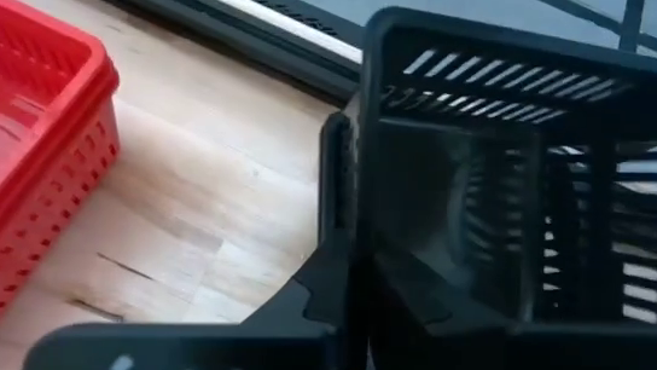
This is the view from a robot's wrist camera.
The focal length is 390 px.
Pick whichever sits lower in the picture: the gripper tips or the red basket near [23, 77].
The gripper tips
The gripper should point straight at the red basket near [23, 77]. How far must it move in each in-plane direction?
Left 146 mm, up 37 mm
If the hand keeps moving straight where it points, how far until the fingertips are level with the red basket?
89 mm
